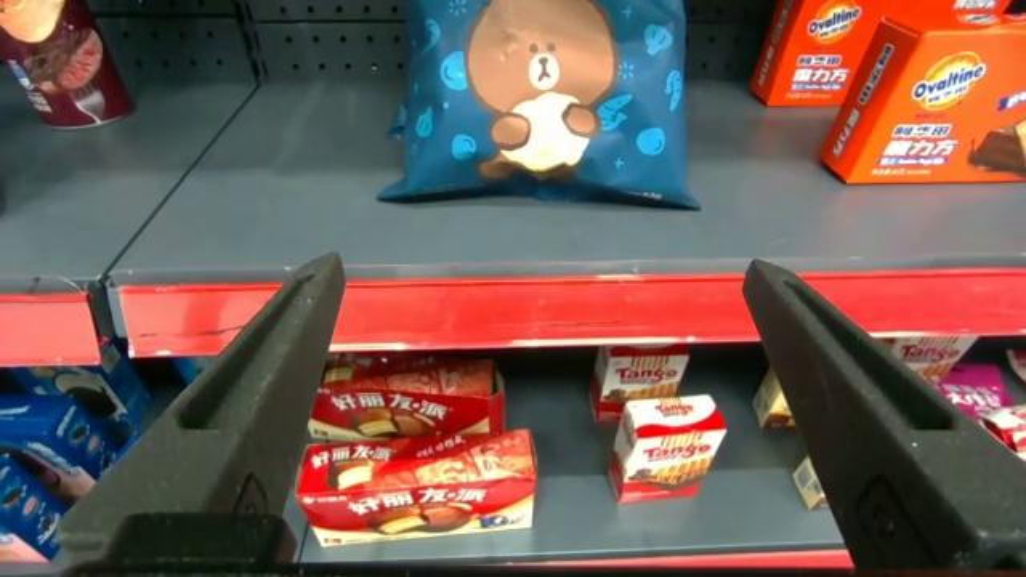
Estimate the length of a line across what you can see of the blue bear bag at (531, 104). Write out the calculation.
True span ~ 17.5 cm
Edge pixels: (404, 104), (683, 104)
Span in the image = 683 - 404 = 279 px
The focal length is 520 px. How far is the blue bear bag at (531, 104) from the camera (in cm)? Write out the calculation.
Distance from the camera = focal length * true span / span in the image = 520 * 17.5 / 279 = 32.6 cm
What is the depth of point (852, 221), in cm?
34.0
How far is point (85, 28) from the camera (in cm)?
40.3
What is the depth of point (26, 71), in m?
0.392
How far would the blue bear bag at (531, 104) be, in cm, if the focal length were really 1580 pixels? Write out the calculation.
Distance from the camera = focal length * true span / span in the image = 1580 * 17.5 / 279 = 99.1 cm
